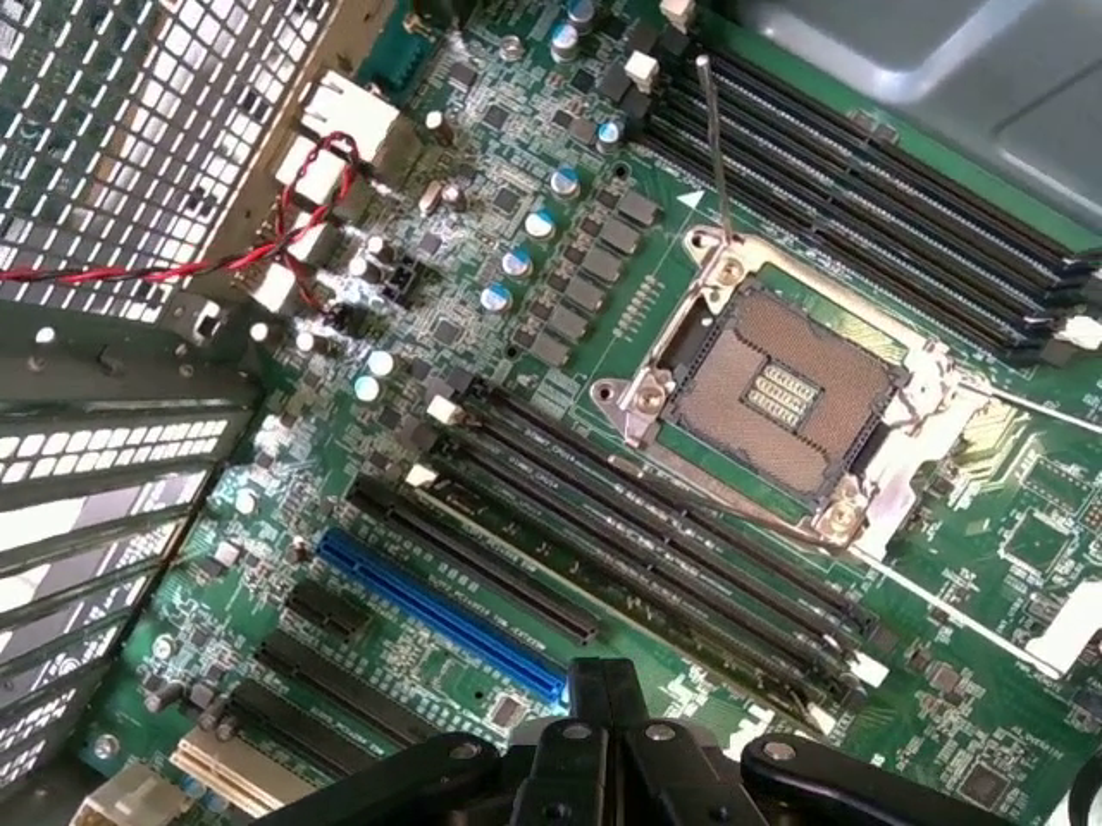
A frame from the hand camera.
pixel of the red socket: not in view
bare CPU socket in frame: yes
